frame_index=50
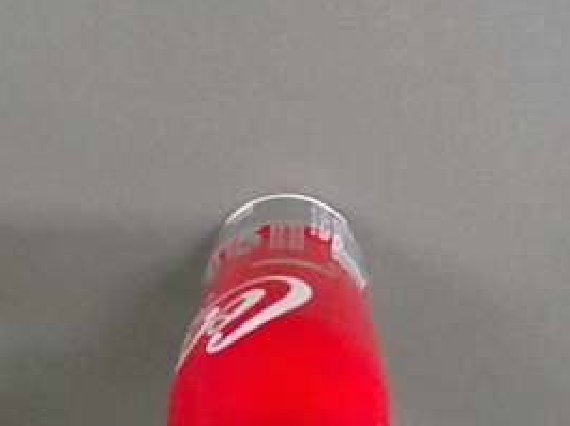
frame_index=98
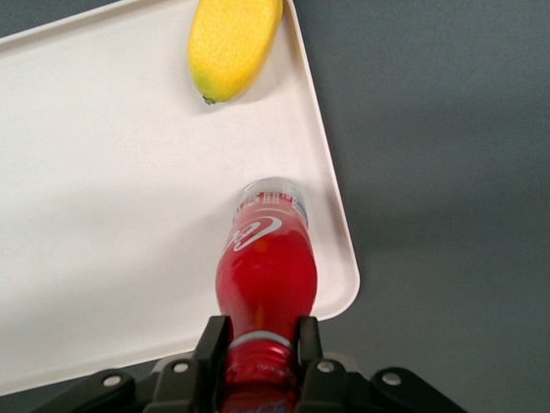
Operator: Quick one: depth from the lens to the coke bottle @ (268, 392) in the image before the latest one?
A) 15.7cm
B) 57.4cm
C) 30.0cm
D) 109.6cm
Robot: A
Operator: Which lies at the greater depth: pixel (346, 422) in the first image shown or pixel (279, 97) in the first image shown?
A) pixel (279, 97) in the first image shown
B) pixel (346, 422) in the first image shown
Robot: A
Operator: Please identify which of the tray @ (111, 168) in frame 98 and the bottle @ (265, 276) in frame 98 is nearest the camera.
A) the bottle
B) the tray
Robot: A
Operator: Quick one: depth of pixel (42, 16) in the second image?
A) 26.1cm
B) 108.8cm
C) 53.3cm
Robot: A
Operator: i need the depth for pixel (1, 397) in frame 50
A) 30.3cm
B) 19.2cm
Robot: A
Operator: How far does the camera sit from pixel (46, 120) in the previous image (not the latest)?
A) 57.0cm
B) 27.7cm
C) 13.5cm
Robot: B
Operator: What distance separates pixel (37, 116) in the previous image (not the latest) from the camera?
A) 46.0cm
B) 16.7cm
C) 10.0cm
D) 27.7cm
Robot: D
